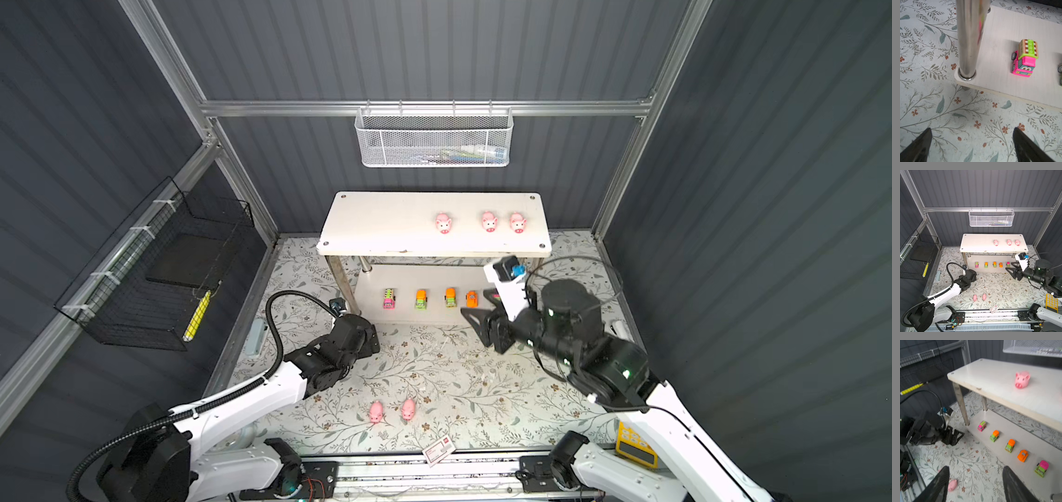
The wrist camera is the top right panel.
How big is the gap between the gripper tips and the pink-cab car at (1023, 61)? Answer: That's about 11.9 cm.
